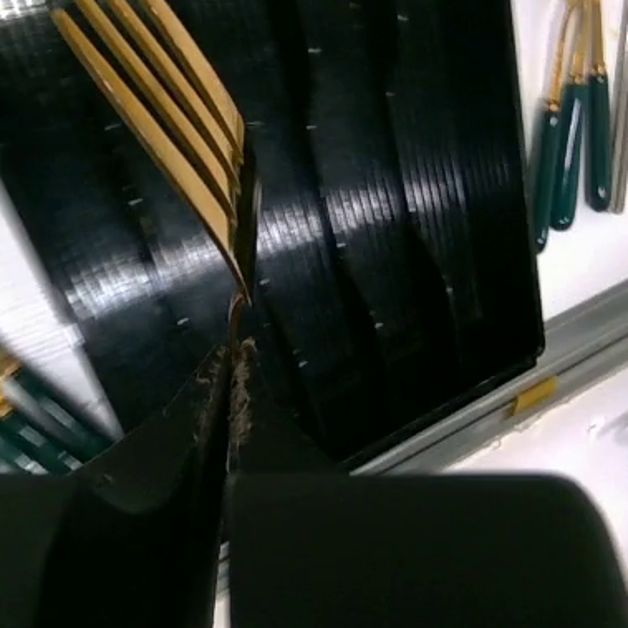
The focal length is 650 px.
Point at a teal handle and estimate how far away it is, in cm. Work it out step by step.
Pixel: (600, 159)
Endpoints: (599, 73), (599, 211)
Size in the image = 211 − 73 = 138 px
True size ≈ 8.1 cm
Depth = focal length × true size / size in the image = 650 × 8.1 / 138 = 38.2 cm
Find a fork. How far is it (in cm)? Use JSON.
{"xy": [557, 156], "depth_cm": 36.2}
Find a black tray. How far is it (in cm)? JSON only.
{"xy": [347, 7], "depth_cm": 28.5}
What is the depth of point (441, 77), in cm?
31.2
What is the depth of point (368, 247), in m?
0.335
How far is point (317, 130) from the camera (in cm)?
30.1
